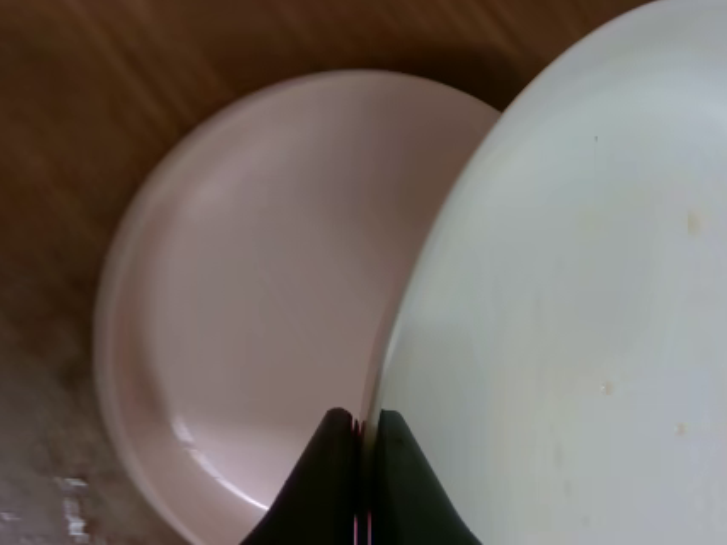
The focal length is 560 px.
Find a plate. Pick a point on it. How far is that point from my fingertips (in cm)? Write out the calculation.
Where the fingertips would meet: pixel (358, 436), depth ~ 9.5 cm
Plate: pixel (283, 212), depth ~ 21.1 cm
Ahead = object depth - fingertip depth = 21.1 - 9.5 = 11.6 cm
Right of the fingertips ~ -3.0 cm
Down from the fingertips ~ -4.5 cm
Distance = sqrt(ahead**2 + right**2 + down**2) = sqrt(11.6**2 + (-3.0)**2 + (-4.5)**2) = 12.8 cm
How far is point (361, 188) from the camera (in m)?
0.22
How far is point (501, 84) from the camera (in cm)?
23.9
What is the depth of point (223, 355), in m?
0.21
